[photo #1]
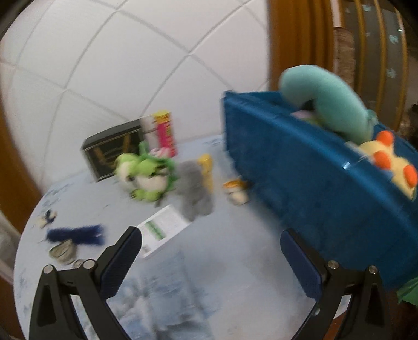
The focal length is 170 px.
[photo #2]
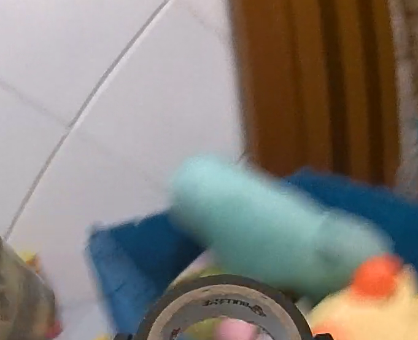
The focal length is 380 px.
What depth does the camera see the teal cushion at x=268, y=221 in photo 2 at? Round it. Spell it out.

thirty-three centimetres

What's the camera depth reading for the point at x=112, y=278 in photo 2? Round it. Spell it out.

forty centimetres

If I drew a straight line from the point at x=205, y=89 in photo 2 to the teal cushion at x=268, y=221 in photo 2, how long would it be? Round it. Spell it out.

seventy-one centimetres

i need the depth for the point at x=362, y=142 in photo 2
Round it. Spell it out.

one hundred two centimetres

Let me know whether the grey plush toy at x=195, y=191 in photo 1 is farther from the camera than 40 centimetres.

yes

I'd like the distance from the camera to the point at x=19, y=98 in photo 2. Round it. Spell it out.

eighty-one centimetres

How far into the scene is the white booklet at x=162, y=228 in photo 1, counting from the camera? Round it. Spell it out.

forty-four centimetres

